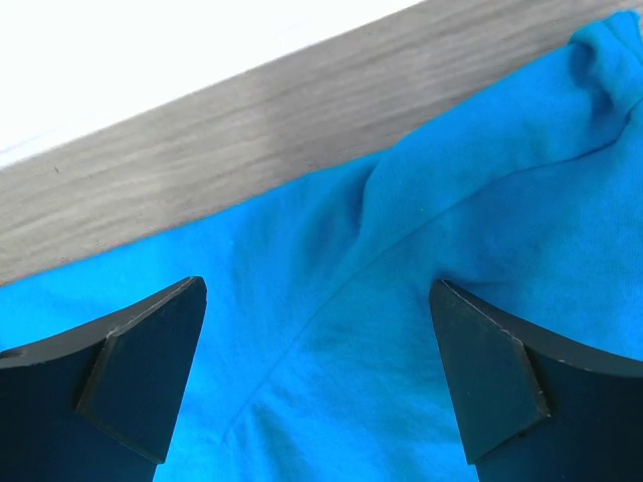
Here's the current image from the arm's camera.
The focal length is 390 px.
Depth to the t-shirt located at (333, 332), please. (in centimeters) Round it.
16 centimetres
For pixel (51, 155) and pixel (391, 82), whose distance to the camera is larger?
pixel (51, 155)
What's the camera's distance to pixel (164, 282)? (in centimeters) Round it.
19 centimetres
